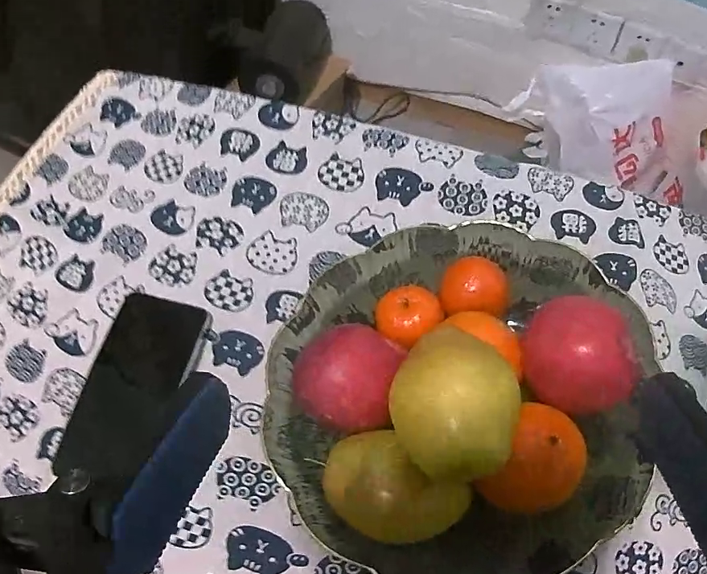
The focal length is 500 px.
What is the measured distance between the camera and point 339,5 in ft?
2.861

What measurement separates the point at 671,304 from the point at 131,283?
44.3 centimetres

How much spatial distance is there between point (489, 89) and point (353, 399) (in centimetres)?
83.5

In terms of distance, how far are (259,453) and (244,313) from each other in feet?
0.363

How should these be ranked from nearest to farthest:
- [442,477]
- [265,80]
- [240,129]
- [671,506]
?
[442,477] < [671,506] < [240,129] < [265,80]

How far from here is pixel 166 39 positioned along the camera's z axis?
64.8 cm

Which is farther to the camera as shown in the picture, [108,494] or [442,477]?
[442,477]

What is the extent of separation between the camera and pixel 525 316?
35.3 cm

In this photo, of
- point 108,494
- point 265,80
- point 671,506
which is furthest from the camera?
point 265,80

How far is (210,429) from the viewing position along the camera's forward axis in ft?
0.366

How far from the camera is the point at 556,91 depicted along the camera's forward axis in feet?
2.334

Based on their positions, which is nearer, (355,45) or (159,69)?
(159,69)

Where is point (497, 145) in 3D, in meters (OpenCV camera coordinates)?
(0.294, -0.290, 0.958)

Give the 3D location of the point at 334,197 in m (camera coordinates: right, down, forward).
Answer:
(-0.017, -0.076, 0.420)

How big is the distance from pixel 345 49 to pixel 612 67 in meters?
0.545

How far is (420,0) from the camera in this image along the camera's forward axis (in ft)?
2.637

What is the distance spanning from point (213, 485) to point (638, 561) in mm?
276

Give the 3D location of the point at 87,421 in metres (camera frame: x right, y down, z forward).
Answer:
(-0.188, 0.097, 0.301)

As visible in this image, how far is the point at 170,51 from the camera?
67.0cm

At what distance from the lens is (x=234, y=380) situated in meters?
0.344

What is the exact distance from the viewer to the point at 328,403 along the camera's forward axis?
27.3 centimetres

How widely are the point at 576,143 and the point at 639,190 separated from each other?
0.165 m

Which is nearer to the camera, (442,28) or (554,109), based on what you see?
(554,109)
